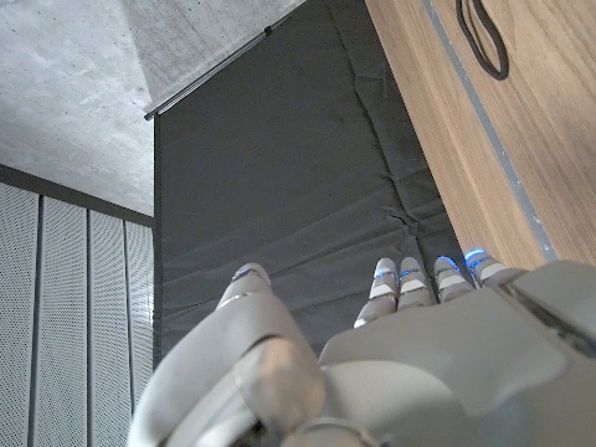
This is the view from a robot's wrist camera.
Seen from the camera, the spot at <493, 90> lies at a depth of 22.4 centimetres.
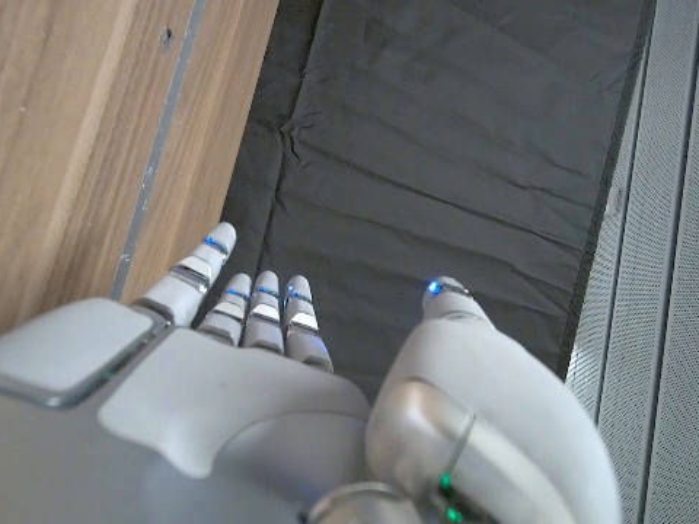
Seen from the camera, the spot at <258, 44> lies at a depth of 47.1 centimetres.
